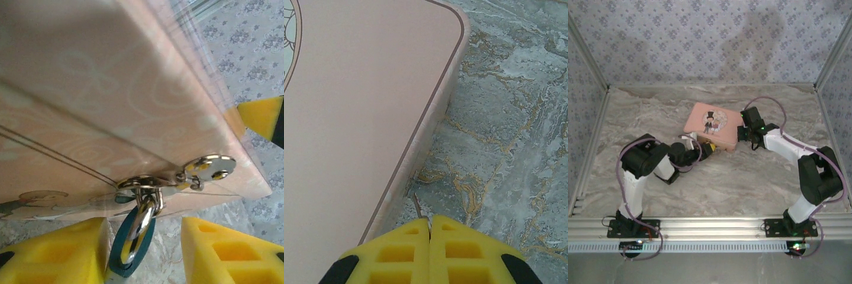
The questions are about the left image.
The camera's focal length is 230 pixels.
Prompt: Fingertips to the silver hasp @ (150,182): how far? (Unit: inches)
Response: Approx. 1.0 in

